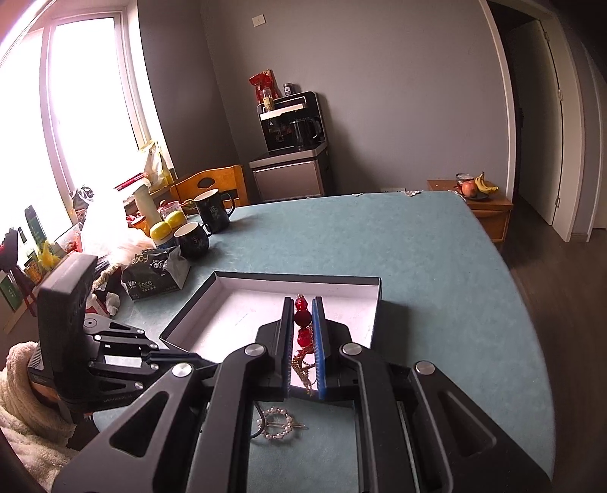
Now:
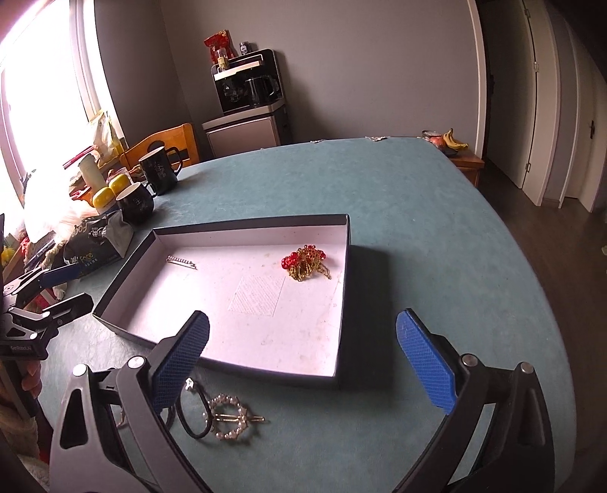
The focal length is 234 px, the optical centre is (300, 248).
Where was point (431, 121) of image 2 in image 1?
[464, 163]
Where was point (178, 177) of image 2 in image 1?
[231, 218]
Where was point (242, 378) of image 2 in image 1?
[289, 396]
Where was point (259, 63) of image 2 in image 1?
[302, 105]
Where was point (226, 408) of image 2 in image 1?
[276, 417]
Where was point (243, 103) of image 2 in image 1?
[288, 143]
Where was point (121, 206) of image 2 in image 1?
[179, 242]
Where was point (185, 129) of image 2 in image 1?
[235, 170]
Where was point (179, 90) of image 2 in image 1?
[225, 126]
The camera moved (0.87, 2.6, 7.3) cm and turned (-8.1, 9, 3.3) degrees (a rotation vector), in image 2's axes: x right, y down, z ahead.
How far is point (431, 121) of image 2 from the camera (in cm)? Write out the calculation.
Match in image 1: (464, 163)
Lens distortion: too large to triangulate
Estimated depth ≈ 113.8 cm
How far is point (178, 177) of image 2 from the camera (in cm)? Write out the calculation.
Match in image 1: (231, 218)
Lens distortion: too large to triangulate
Estimated depth ≈ 61.2 cm
